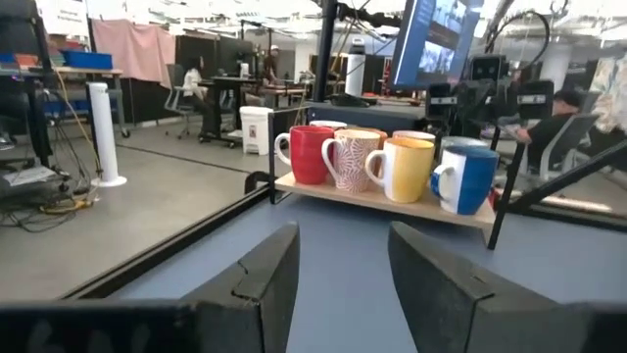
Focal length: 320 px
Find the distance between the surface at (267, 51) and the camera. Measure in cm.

525.8 cm

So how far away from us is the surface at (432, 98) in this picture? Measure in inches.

21.4 in

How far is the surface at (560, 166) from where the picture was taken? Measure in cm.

347.2 cm

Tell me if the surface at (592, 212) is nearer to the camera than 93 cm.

yes

